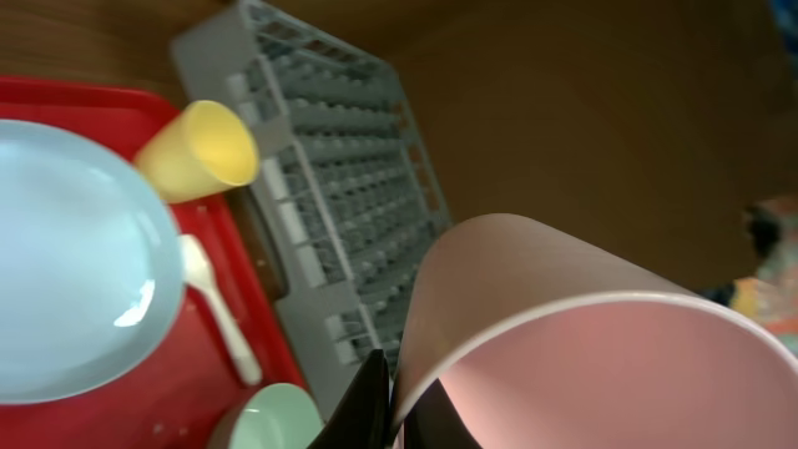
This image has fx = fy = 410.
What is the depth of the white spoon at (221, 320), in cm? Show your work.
True size ≈ 15.5 cm
Edges: (181, 235), (251, 384)
Apparent size = √((251 - 181)² + (384 - 235)²) = 165 px
Depth = focal length · true size / apparent size = 410 · 15.5 / 165 = 38.5 cm
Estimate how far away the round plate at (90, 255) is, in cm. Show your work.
True size ≈ 17.9 cm
Edges: (91, 141), (91, 388)
Apparent size = 388 - 141 = 247 px
Depth = focal length · true size / apparent size = 410 · 17.9 / 247 = 29.7 cm
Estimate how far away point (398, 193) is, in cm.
81.2
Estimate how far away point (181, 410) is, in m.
0.324
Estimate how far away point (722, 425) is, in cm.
10.0
